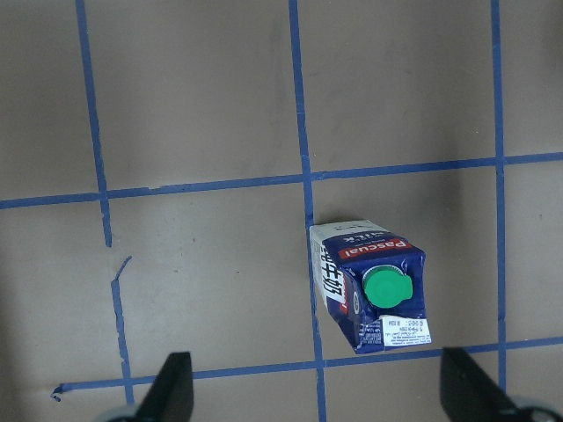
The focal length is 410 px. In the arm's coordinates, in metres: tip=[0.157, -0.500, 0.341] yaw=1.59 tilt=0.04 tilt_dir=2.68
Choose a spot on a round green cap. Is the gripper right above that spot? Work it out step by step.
Round green cap: pixel (388, 286)
Where the gripper would land: (288, 241)
Offset right in the image: about 0.071 m
Offset up in the image: about -0.008 m
Image right, in the arm's axes = (cos(yaw), sin(yaw)) = (cos(1.59), sin(1.59)) = (-0.019, 1.000)
Image up, in the arm's axes = (-sin(yaw), cos(yaw)) = (-1.000, -0.019)
Move = offset right * image right + offset up * image up = 0.071 * (-0.019, 1.000) + (-0.008) * (-1.000, -0.019) = (0.007, 0.071) m
Goal = tip + move = (0.157, -0.500) + (0.007, 0.071) = (0.164, -0.429) m
Distance to move = sqrt(0.007^2 + 0.071^2) = 0.071 m
Lined up (within 0.02 m)? 0.071 >= 0.02, so no
